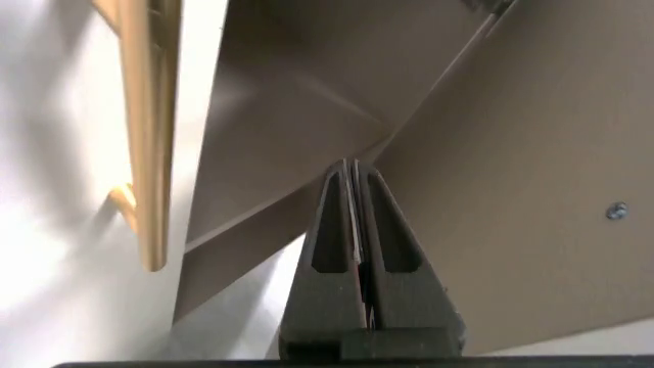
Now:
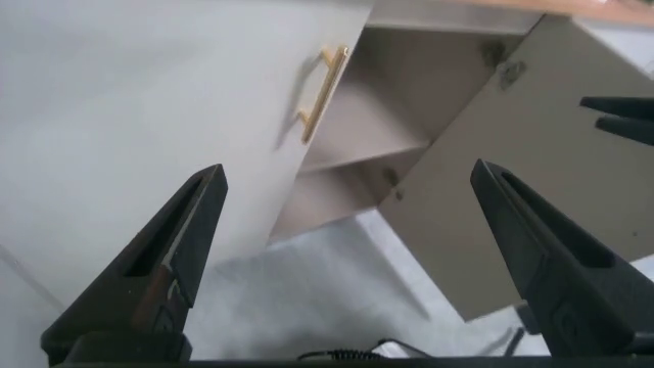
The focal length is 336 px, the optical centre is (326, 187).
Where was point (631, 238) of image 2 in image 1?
out of view
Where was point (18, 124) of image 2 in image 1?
out of view
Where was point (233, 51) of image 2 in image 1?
out of view
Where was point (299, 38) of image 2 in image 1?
out of view
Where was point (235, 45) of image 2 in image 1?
out of view
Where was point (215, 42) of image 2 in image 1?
out of view
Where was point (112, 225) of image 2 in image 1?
out of view
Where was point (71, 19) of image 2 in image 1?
out of view
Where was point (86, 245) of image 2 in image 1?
out of view
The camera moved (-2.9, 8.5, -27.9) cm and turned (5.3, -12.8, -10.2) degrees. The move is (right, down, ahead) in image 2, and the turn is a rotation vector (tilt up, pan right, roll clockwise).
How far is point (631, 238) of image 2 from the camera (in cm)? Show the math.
Match in image 1: out of view, so can't triangulate
Depth by eye ≈ 56.8 cm
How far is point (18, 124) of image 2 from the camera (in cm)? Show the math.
Match in image 1: out of view, so can't triangulate
Depth by eye ≈ 24.1 cm
